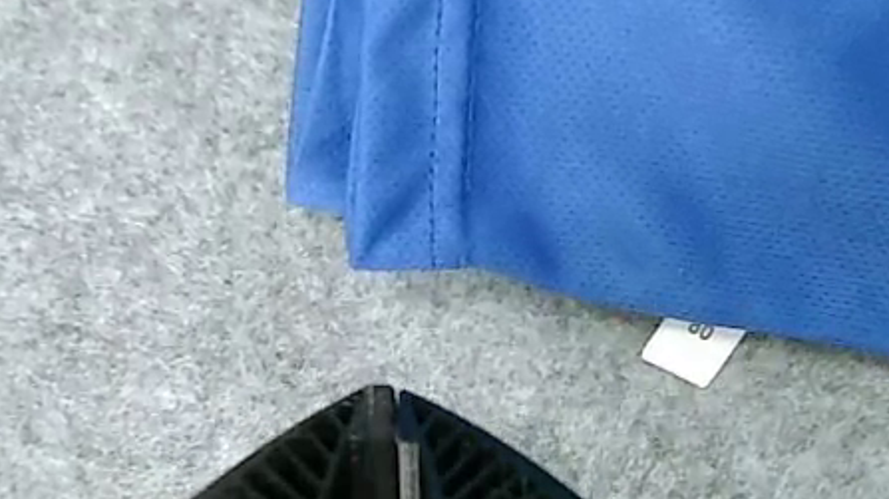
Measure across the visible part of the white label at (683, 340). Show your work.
Real size: about 1.4 cm
Opposite edges: (656, 327), (725, 361)
Size in pixels = sqrt((725 - 656)^2 + (361 - 327)^2) = 77 px
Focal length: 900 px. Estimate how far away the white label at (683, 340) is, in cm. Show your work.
Depth = focal length * real size / size in pixels = 900 * 1.4 / 77 = 16.4 cm
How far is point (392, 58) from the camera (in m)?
0.137
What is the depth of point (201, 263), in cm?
16.2
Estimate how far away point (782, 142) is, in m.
0.141
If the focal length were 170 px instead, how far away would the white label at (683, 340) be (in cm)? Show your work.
Depth = focal length * real size / size in pixels = 170 * 1.4 / 77 = 3.1 cm
